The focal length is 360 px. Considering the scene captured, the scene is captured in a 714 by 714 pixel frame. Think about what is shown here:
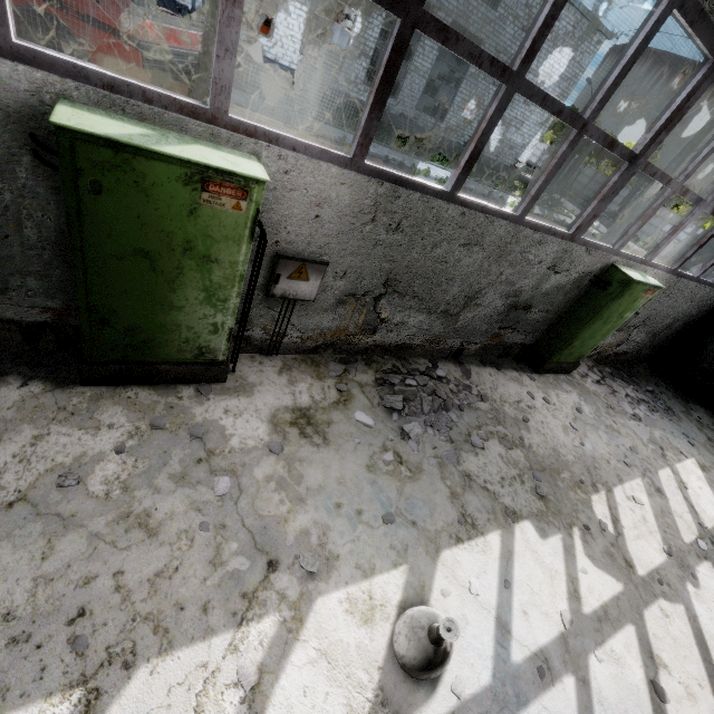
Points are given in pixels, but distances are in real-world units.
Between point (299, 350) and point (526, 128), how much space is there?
35317 mm

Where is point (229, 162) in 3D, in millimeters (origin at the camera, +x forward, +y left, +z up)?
(2783, 996, 1518)

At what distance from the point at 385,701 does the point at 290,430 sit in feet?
8.38

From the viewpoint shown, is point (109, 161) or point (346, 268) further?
point (346, 268)

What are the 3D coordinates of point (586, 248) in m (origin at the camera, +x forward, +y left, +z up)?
(5.88, -3.78, 1.79)

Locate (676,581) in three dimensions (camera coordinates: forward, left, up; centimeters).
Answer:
(496, -444, -312)

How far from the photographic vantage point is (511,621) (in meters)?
3.65

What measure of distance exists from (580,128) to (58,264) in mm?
5711

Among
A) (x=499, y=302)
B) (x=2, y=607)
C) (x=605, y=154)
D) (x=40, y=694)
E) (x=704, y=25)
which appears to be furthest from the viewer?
(x=605, y=154)

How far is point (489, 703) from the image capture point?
121 inches

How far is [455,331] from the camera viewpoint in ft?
20.7

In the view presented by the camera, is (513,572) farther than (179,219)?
Yes

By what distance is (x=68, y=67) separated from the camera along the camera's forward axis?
2389 millimetres

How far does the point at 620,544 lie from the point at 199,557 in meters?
5.54

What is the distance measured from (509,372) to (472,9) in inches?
1093

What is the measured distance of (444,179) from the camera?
1967cm

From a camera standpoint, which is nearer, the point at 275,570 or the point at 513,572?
the point at 275,570

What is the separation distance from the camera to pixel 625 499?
5.82 m

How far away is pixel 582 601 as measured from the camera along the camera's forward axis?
4148mm

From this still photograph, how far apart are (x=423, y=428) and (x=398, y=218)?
2866mm

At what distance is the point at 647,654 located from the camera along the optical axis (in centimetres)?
399

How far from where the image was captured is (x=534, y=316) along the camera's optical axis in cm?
689

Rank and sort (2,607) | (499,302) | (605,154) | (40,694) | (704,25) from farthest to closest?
1. (605,154)
2. (499,302)
3. (704,25)
4. (2,607)
5. (40,694)
